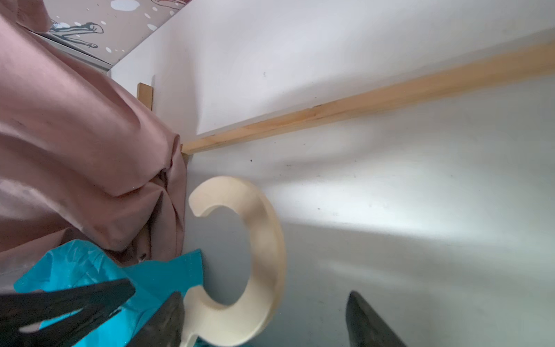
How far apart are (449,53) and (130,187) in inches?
14.69

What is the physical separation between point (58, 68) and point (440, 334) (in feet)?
1.282

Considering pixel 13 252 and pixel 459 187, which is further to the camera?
pixel 13 252

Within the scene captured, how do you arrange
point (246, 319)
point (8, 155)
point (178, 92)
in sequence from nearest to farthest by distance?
point (246, 319), point (8, 155), point (178, 92)

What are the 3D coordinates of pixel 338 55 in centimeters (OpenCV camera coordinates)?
(5.4, -9.9, 21.3)

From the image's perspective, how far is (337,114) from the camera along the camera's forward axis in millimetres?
200

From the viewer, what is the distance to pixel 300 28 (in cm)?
24.0

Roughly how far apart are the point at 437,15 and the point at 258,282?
8.08 inches

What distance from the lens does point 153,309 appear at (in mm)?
171

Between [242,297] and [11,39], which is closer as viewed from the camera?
[242,297]

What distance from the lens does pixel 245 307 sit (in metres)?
0.111

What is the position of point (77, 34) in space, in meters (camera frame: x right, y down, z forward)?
(-0.488, -0.315, 0.530)

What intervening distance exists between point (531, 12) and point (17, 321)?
314 millimetres

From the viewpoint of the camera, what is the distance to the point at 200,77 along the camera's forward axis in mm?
341

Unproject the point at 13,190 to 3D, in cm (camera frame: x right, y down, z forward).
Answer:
(-28.5, 1.7, 23.3)

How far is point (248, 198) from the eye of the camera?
0.386 ft

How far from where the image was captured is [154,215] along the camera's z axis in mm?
326

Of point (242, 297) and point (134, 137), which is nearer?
point (242, 297)

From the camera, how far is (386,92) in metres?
0.181

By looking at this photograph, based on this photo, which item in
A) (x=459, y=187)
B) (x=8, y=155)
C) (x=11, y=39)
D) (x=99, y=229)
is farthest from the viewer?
(x=99, y=229)

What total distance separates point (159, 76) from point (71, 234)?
282 millimetres

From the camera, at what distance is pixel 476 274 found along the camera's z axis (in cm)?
14.9

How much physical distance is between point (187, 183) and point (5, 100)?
0.204 meters
